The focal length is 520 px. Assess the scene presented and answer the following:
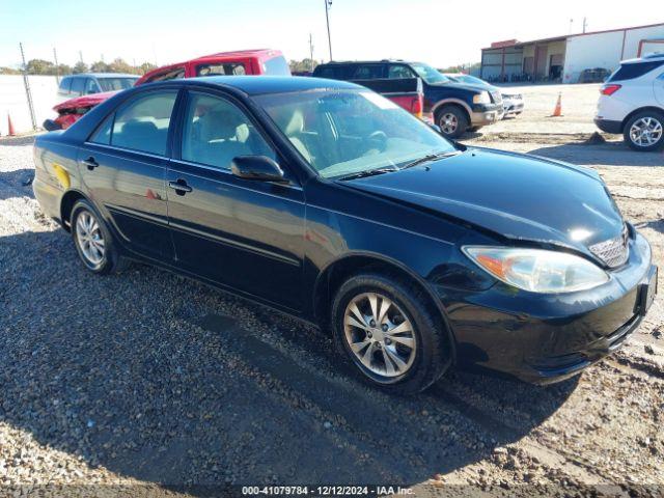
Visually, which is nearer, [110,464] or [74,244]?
[110,464]

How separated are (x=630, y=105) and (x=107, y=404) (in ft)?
34.7

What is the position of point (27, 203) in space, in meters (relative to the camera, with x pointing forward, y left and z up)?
(7.53, 4.44, 0.66)

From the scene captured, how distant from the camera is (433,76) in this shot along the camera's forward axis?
13523 millimetres

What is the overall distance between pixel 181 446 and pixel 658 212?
6054 mm

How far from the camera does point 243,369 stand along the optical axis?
328 centimetres

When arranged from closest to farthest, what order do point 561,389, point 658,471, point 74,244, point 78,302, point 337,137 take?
1. point 658,471
2. point 561,389
3. point 337,137
4. point 78,302
5. point 74,244

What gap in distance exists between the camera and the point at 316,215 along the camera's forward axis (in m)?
2.95

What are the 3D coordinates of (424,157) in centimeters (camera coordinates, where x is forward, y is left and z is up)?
(366, -66, 65)

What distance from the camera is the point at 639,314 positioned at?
2758mm

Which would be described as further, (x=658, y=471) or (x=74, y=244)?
(x=74, y=244)

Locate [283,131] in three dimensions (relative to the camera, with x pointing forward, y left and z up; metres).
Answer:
(3.30, 0.31, 0.75)

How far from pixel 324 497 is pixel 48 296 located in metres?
3.31

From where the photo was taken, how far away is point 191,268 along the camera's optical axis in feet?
12.6

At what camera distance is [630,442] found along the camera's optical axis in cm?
253

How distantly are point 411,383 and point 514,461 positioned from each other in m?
0.64

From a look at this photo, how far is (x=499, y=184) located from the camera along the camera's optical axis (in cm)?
314

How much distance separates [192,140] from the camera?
12.2ft

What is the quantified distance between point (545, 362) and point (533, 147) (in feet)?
31.3

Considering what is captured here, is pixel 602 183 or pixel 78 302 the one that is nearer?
pixel 602 183

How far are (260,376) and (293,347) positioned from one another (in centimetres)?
39

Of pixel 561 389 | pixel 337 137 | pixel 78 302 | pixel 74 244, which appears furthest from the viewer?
pixel 74 244

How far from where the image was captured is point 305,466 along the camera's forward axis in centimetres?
249
